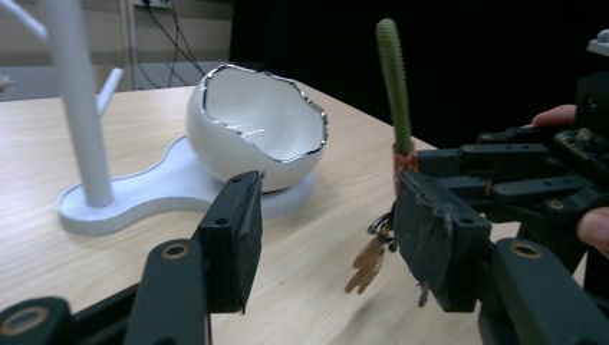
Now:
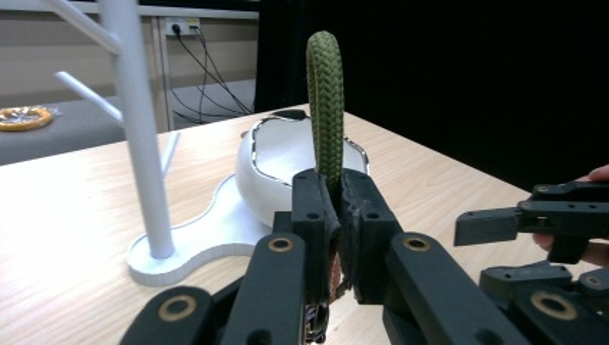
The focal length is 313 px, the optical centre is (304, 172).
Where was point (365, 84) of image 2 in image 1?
[339, 69]
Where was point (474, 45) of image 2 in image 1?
[445, 35]
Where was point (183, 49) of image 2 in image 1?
[152, 22]
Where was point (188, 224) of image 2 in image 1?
[133, 177]
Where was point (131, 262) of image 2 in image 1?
[62, 209]
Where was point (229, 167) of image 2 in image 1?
[186, 129]
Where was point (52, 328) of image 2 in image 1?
out of view
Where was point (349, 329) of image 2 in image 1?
[295, 283]
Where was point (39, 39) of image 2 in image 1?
out of view
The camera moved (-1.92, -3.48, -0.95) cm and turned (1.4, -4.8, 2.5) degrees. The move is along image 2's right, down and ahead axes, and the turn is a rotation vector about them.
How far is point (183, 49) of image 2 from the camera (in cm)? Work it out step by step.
In image 1: (152, 22)
Lens distortion: small
Corrected for the turn = (152, 22) rotated by (-1.4, 4.8, -2.5) degrees = (179, 42)
Shift in y = 42 - 49 = -7 px, too small to triangulate
Depth ≈ 162.7 cm
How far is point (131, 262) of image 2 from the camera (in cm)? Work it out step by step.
In image 1: (62, 209)
Lens distortion: small
Corrected for the turn = (62, 209) rotated by (-1.4, 4.8, -2.5) degrees = (103, 224)
Shift in y = 224 - 262 = -38 px
Pixels from centre = 224 - 172 = 52 px
Depth = (focal length · move down - pixels from centre · move ahead) / shift = (313 · (-3.48) - 52 · (-0.95)) / (-38) = (-1089.24 - (-49.4)) / (-38) = -1039.84 / (-38) = 27.4 cm
